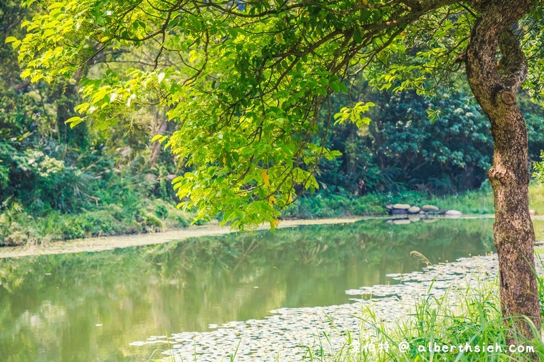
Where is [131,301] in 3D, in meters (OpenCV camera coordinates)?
(-2.16, 1.86, 9.96)

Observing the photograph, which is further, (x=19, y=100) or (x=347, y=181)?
(x=347, y=181)

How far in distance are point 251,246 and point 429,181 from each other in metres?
13.2

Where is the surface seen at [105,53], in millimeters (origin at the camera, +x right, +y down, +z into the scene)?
(-4653, -3559, 18094)

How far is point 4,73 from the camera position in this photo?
1638 cm

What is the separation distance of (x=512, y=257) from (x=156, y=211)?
15.6 m

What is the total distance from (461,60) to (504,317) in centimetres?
183

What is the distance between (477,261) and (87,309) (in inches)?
284

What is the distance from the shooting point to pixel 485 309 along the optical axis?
5176 millimetres

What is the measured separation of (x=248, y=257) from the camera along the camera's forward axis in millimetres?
14727

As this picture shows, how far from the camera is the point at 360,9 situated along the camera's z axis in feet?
13.5

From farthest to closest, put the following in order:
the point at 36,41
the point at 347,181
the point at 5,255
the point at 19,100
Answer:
the point at 347,181 > the point at 19,100 > the point at 5,255 > the point at 36,41

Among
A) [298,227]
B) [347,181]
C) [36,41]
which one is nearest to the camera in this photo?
[36,41]

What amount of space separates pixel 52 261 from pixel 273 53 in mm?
10680

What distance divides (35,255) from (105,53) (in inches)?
268

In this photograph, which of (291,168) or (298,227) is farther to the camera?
(298,227)

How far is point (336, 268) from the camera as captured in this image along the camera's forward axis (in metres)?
13.0

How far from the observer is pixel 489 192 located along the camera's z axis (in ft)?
86.0

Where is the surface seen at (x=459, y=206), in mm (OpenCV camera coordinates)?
(7335, 1012, 25312)

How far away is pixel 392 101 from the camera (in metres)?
25.9

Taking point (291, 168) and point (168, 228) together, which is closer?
point (291, 168)

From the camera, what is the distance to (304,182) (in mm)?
4500

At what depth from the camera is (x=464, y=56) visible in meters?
4.45
